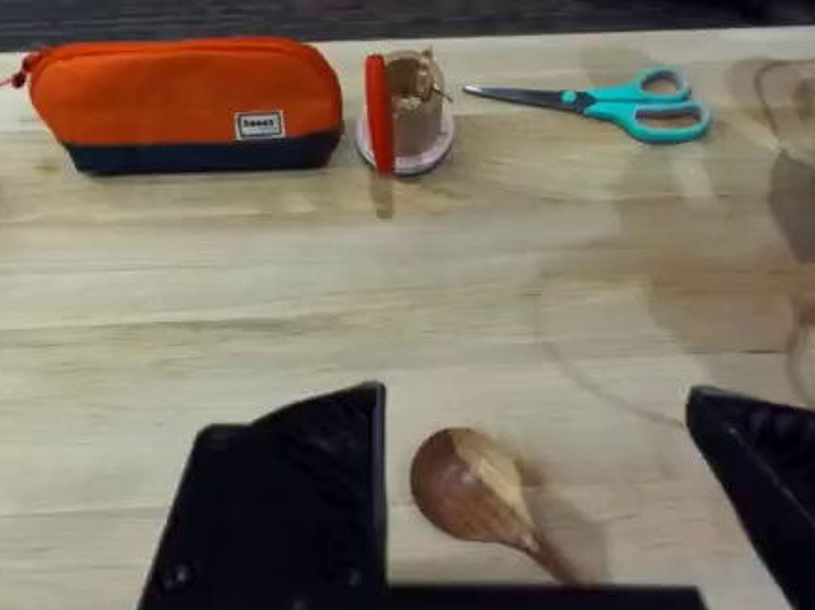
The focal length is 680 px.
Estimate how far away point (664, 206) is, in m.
0.557
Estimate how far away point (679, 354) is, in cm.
51.1
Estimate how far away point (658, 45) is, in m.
0.619
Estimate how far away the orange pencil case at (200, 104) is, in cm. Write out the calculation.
Physical span: about 22.8 cm
Edge pixels: (37, 109), (340, 101)
Span in pixels = sqrt((340 - 37)^2 + (109 - 101)^2) = 303 px
Distance = focal length * physical span / span in pixels = 680 * 22.8 / 303 = 51.2 cm
